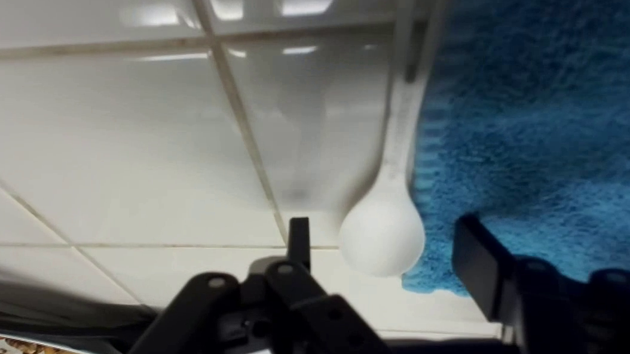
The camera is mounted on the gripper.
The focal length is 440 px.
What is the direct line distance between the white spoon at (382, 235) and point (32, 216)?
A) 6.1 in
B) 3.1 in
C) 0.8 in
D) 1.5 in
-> A) 6.1 in
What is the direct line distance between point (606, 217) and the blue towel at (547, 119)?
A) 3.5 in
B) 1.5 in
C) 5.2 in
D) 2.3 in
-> D) 2.3 in
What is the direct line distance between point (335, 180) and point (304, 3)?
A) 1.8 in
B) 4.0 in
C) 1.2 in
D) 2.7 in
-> D) 2.7 in
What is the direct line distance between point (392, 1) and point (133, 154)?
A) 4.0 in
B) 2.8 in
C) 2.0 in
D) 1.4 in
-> A) 4.0 in
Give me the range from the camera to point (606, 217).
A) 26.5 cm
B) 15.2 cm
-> B) 15.2 cm
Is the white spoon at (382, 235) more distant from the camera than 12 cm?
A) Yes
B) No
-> A) Yes
